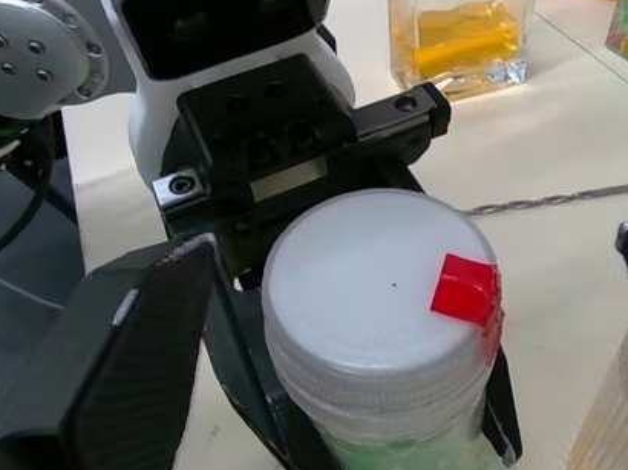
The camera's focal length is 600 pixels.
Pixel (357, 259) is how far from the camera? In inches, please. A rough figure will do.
4
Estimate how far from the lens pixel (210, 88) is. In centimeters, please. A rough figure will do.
14
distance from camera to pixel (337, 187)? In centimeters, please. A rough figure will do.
15
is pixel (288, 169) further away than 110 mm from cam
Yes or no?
yes
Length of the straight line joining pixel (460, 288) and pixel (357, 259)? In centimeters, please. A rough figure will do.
2
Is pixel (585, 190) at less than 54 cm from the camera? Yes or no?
yes
